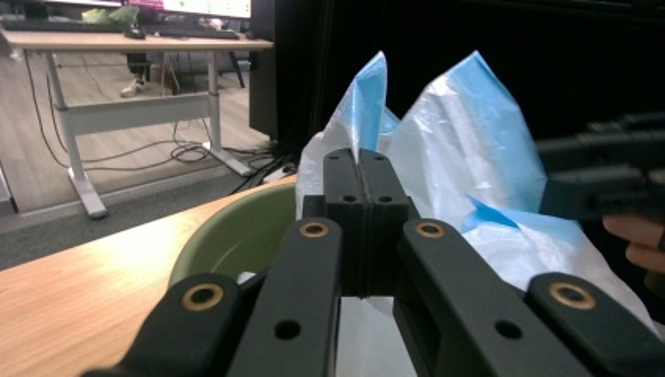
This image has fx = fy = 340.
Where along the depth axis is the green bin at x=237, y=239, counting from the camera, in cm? 24.7 cm
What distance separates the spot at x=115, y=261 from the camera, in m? 0.448 m
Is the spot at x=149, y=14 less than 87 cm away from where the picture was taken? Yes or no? no
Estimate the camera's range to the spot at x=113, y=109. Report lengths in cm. 165.6 cm
